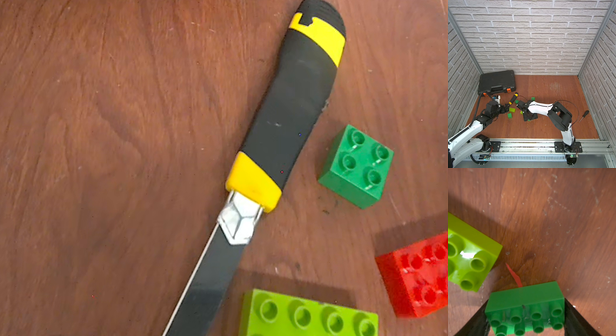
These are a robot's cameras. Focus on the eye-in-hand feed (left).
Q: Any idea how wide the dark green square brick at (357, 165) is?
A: approx. 1.3 inches
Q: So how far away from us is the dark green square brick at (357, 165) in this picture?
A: approx. 8.5 inches
